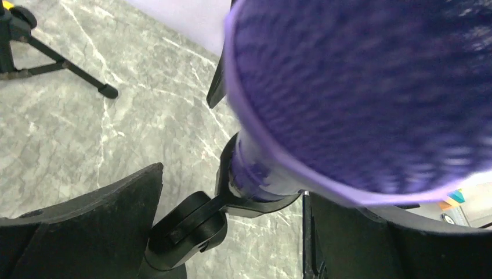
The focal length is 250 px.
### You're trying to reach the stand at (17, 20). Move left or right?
Left

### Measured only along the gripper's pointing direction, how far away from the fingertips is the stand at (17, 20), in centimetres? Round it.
14cm

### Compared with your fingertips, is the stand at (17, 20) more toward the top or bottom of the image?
Top

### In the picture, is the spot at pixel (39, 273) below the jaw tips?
Yes

